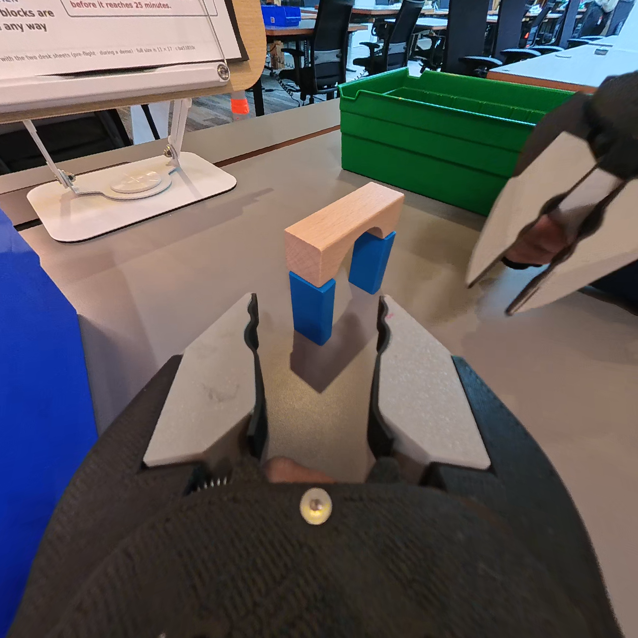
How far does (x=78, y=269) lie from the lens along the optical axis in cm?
26.1

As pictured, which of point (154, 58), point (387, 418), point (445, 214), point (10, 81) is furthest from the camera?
point (445, 214)

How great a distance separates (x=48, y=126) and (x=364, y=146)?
5.048ft

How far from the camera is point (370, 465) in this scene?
0.524 ft

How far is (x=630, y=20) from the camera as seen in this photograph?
6.443 ft

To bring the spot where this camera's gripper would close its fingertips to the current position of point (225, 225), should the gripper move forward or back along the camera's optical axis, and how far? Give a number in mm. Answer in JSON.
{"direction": "forward", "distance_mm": 165}

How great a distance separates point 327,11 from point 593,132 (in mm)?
3086

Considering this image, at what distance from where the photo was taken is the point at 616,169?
150mm

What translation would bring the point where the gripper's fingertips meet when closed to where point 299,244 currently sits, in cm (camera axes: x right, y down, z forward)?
(-1.0, -2.8, 0.0)

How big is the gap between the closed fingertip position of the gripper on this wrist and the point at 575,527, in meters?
0.12

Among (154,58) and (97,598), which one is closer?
(97,598)

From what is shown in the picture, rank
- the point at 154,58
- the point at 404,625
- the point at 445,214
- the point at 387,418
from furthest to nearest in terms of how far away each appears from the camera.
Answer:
the point at 445,214 → the point at 154,58 → the point at 387,418 → the point at 404,625

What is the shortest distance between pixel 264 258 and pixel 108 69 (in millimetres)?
194

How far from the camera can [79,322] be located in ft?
0.72

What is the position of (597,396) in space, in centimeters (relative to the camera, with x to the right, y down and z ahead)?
(19.9, 5.6, 19.1)

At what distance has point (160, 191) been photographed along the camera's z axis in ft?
1.17

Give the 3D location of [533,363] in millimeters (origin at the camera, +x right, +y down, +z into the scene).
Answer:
(167, 35, 208)

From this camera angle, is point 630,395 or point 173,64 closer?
point 630,395

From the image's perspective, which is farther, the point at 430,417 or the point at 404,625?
the point at 430,417

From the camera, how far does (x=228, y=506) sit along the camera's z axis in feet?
0.16

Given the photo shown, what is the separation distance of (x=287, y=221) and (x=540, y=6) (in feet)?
23.75

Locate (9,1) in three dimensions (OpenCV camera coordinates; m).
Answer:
(-0.211, -0.216, 0.182)

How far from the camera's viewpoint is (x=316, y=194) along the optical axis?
37.4 centimetres

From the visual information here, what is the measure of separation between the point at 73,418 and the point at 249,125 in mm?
617

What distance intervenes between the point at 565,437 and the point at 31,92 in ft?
1.43

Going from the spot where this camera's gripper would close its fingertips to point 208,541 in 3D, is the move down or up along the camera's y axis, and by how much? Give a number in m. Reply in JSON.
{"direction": "down", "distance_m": 0.052}

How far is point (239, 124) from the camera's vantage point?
1.839ft
